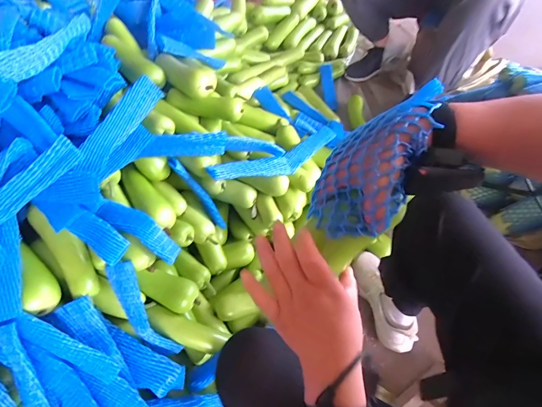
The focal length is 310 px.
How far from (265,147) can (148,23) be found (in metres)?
0.505

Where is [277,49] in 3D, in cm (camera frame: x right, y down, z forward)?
(3.0, -70.1, 142.6)

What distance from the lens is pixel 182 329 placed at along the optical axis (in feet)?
2.186

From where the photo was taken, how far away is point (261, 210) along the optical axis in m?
0.878

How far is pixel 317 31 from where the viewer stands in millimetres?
1492

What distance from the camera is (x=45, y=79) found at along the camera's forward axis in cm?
60.1

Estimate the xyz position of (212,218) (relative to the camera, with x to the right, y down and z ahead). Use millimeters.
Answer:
(-158, 41, 846)

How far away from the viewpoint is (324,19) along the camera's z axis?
1509 millimetres

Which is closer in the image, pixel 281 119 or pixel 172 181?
pixel 172 181

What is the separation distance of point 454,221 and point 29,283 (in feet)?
2.251

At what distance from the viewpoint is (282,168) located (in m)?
0.846

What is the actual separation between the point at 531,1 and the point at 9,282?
75.11 inches

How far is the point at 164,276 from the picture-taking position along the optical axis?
675 millimetres

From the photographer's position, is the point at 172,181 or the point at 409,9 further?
the point at 409,9

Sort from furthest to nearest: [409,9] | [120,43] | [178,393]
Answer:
[409,9] → [120,43] → [178,393]

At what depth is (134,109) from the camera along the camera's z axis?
634 mm

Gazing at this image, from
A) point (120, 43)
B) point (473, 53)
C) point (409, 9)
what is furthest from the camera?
point (409, 9)

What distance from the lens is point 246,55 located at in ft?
4.047

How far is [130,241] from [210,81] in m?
0.447

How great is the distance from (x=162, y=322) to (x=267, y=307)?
43.7 cm

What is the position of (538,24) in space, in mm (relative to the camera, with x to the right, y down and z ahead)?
(1122, -753, 1316)

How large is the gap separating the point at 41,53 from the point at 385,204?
2.230 ft

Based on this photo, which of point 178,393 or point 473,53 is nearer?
point 178,393
